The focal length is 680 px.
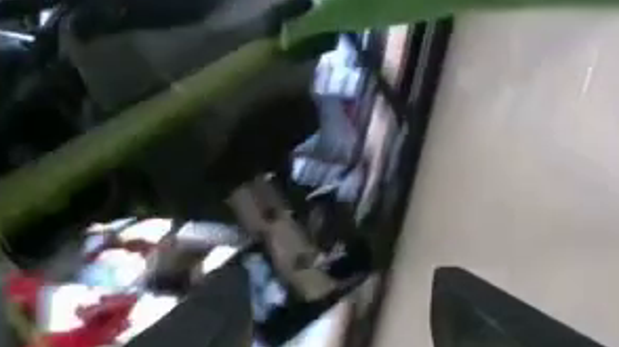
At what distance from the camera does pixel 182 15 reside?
0.194m

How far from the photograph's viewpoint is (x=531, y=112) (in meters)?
0.506

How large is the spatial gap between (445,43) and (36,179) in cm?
53.2

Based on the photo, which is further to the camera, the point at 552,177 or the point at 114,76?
the point at 552,177

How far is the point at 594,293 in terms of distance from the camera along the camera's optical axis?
40.9 cm

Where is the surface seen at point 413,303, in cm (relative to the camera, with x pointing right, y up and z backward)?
(10.2, -12.9, -67.6)

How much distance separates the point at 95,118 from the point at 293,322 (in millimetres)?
92

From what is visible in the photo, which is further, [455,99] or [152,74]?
[455,99]

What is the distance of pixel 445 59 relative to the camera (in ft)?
2.212

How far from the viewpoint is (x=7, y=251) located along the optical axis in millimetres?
201

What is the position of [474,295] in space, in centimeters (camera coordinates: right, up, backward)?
(2.2, -1.7, -9.4)

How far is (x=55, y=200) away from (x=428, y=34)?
528mm

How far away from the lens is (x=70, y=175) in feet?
0.659

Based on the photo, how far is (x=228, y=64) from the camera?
19.1cm

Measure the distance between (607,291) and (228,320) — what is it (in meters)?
0.364

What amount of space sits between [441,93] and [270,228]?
0.487 meters

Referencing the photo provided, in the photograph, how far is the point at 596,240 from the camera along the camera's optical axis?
41.3 centimetres

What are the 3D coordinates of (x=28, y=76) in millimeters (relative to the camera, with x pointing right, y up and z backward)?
(-87, 30, -206)

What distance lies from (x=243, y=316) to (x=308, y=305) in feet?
0.451

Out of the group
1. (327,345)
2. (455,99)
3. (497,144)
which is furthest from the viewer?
(327,345)

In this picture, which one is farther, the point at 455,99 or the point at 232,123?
the point at 455,99

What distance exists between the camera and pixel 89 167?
0.201 m

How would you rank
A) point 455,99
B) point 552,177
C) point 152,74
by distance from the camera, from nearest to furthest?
point 152,74 → point 552,177 → point 455,99
